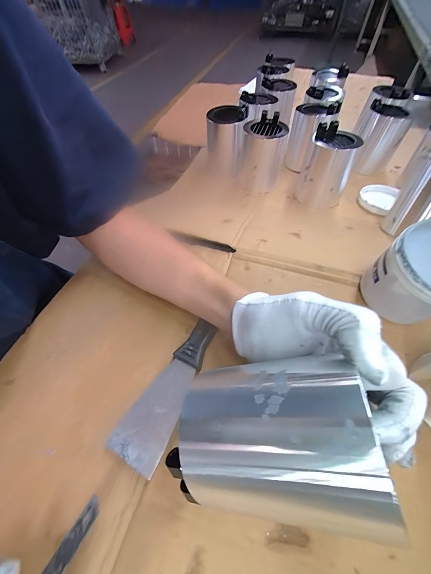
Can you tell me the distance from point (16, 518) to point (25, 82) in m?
0.33

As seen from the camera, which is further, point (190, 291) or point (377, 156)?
point (377, 156)

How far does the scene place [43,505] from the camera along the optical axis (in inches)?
7.28

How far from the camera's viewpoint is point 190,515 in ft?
0.59

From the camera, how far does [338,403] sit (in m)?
0.12

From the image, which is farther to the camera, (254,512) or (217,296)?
(217,296)

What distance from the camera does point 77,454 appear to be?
0.20 m

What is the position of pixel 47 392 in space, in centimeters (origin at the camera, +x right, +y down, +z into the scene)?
(-17.3, 10.9, 23.8)

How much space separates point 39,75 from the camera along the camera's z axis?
0.603 ft

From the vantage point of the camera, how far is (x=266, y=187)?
0.50 metres

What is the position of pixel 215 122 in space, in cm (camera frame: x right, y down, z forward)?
(0.0, -32.7, 45.9)

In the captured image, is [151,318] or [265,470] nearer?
[265,470]

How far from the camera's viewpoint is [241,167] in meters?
0.51

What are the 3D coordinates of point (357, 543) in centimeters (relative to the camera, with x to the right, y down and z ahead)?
(10.3, 18.7, 16.7)

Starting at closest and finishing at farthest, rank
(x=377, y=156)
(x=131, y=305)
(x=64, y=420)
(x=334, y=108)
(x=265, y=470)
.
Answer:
(x=265, y=470), (x=64, y=420), (x=131, y=305), (x=334, y=108), (x=377, y=156)

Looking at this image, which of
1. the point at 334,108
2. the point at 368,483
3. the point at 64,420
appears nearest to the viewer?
the point at 368,483

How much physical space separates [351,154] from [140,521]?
1.748 feet

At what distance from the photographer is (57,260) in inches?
17.04

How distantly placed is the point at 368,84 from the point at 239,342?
3.465 ft

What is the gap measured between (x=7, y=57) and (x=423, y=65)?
5.227ft

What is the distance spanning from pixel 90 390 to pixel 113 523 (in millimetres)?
107

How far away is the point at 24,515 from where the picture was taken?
18.1 cm

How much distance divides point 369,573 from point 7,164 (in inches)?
16.04
